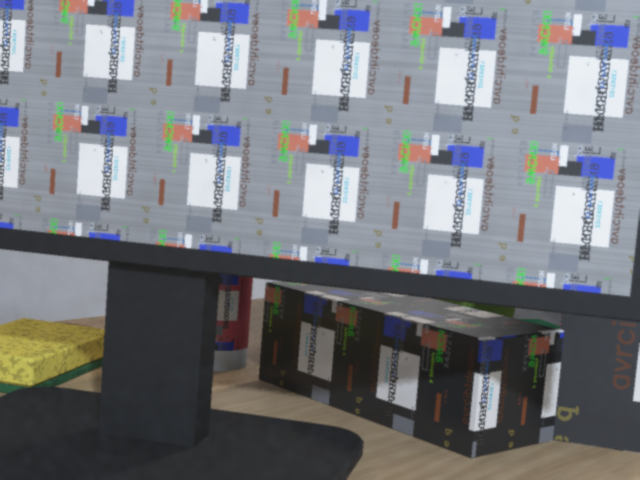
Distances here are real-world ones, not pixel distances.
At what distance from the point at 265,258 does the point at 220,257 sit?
0.079ft

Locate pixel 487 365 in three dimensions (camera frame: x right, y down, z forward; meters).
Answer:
(0.097, 0.073, 0.643)

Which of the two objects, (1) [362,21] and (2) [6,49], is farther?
(2) [6,49]

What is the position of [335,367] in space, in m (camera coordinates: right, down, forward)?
(0.010, 0.084, 0.732)

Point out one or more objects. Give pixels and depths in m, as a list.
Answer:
- box (415, 365): 0.677 m

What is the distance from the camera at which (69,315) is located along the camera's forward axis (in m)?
3.563

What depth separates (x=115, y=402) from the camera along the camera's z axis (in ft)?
1.972

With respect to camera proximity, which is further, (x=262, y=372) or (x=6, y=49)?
(x=262, y=372)

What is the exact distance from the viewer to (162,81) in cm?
56.8

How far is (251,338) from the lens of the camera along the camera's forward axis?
3.070ft

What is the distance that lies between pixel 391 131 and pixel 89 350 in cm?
32.7

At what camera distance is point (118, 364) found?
23.57 inches

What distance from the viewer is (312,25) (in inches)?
21.57

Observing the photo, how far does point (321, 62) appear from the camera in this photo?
0.549 meters

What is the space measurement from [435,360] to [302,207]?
0.160 meters

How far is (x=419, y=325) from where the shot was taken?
2.213ft

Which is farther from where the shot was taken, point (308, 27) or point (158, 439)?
point (158, 439)

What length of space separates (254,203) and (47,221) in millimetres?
115
